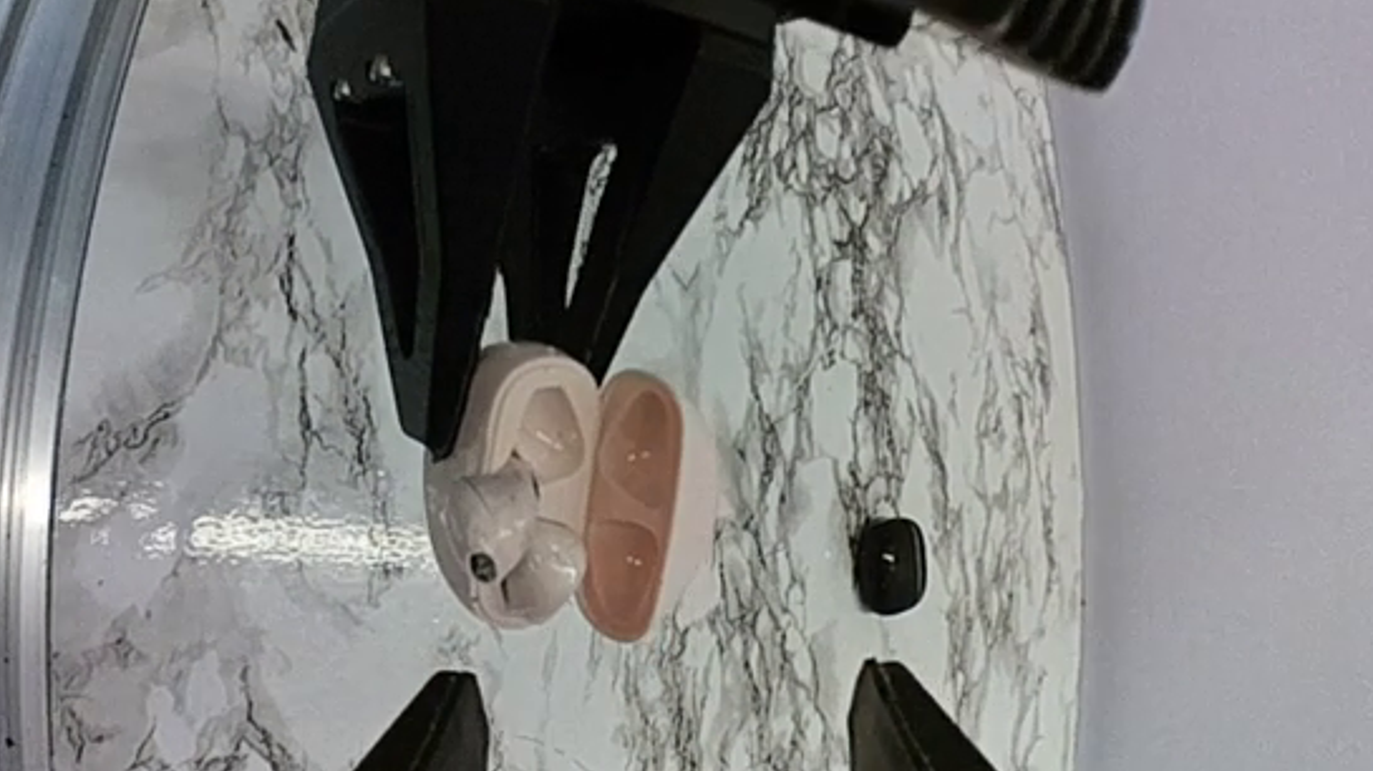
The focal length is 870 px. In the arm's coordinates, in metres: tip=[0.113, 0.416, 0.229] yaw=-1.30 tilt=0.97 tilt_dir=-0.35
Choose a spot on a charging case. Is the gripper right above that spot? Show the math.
Charging case: at (620, 454)
Where the gripper would land: (243, 574)
Gap right in the picture ≈ 0.020 m
Gap up in the picture ≈ 0.035 m
Picture right, in the arm's axes = (cos(yaw), sin(yaw)) = (cos(-1.30), sin(-1.30)) = (0.267, -0.964)
Picture up, in the arm's axes = (-sin(yaw), cos(yaw)) = (0.964, 0.267)
Move = gap right × picture right + gap up × picture up = 0.020 × (0.267, -0.964) + 0.035 × (0.964, 0.267) = (0.039, -0.010) m
Goal = tip + move = (0.113, 0.416) + (0.039, -0.010) = (0.152, 0.406) m
Distance to move = √(0.039² + (-0.010)²) = 0.040 m
Lined up (within 0.02 m)? 0.040 ≥ 0.02, so no
